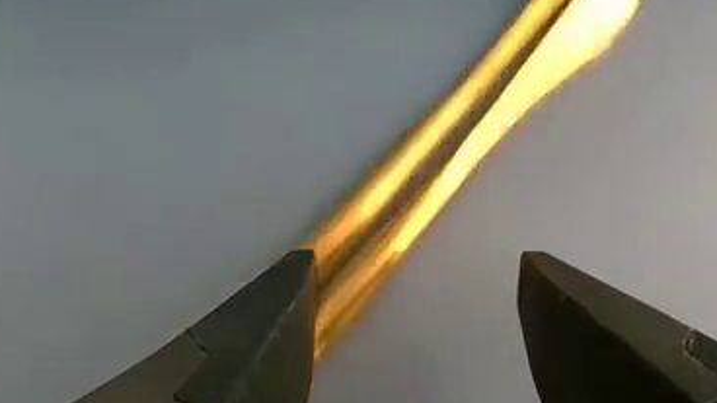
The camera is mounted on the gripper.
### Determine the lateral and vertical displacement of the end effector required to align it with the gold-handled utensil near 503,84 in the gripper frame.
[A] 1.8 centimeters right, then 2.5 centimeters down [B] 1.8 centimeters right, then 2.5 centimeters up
B

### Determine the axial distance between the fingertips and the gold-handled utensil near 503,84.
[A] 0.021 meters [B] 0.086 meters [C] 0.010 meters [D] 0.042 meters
D

